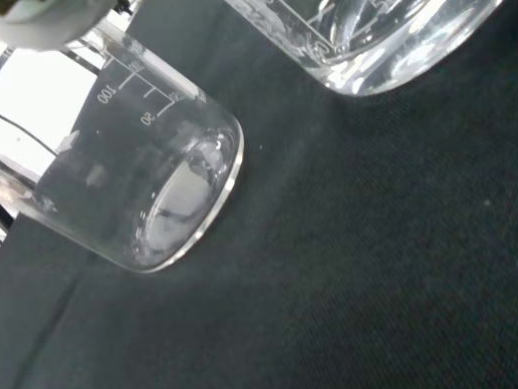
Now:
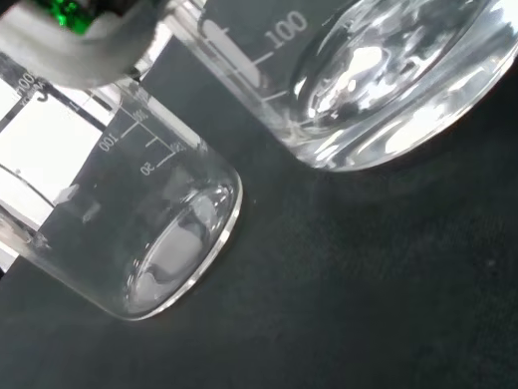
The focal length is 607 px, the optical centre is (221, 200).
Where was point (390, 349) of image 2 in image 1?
[397, 296]
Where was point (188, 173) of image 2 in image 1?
[188, 122]
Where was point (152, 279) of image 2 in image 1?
[161, 231]
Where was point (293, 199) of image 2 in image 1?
[296, 145]
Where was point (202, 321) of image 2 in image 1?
[210, 270]
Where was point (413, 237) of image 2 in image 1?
[418, 182]
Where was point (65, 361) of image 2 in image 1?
[79, 311]
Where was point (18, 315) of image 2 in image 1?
[30, 266]
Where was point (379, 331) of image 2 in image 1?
[384, 278]
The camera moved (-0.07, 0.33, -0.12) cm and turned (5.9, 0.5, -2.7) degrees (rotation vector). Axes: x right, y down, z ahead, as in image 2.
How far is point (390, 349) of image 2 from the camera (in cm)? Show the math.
Match in image 1: (397, 296)
Lens distortion: small
Without the rotation = (397, 296) rotated by (-5.9, -0.5, 2.7) degrees = (389, 369)
Disparity in y = 369 - 349 = 20 px
Pixels from centre = 369 - 200 = 169 px
Depth = (focal length * move down - pixels from centre * move ahead) / disparity = (607 * 0.33 - 169 * (-0.12)) / 20 = (200.31 - (-20.28)) / 20 = 220.59 / 20 = 11.0 cm
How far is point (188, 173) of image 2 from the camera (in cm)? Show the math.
Match in image 1: (188, 122)
Lens distortion: small
Without the rotation = (188, 122) rotated by (-5.9, -0.5, 2.7) degrees = (185, 183)
Disparity in y = 183 - 173 = 10 px
Pixels from centre = 183 - 200 = -17 px
Depth = (focal length * move down - pixels from centre * move ahead) / disparity = (607 * 0.33 - (-17) * (-0.12)) / 10 = (200.31 - 2.04) / 10 = 198.27 / 10 = 19.8 cm
